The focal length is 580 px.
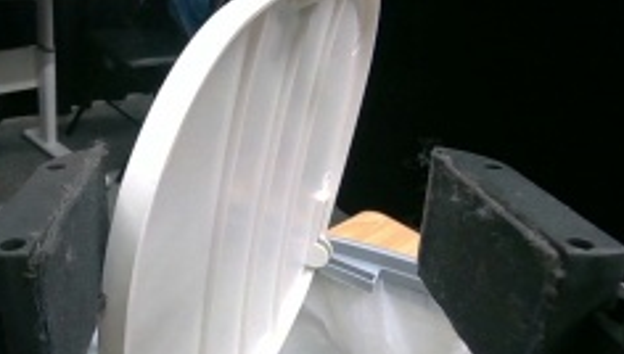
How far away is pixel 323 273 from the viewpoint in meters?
0.269

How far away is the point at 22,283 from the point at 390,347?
0.227m

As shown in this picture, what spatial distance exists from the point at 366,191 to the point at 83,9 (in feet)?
4.547

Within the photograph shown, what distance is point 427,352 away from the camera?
0.880 feet

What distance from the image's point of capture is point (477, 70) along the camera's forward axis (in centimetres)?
135.7

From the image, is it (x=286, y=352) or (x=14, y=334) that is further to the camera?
(x=286, y=352)

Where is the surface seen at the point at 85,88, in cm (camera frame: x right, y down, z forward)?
(-96.2, -37.9, 235.4)

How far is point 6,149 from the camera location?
6.768ft

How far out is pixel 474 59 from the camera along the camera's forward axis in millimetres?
1356

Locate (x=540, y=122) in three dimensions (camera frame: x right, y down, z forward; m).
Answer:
(0.470, -0.111, 1.287)

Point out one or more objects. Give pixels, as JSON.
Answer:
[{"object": "lid", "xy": [220, 217]}]

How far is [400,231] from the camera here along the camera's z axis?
0.795 metres

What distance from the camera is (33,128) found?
7.384 feet

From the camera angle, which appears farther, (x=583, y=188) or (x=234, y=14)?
(x=583, y=188)

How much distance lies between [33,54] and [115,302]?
2.191 meters

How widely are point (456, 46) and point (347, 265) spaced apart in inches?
47.43

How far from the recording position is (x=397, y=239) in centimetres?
77.5

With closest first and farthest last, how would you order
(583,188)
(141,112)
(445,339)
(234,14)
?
(234,14) → (445,339) → (583,188) → (141,112)
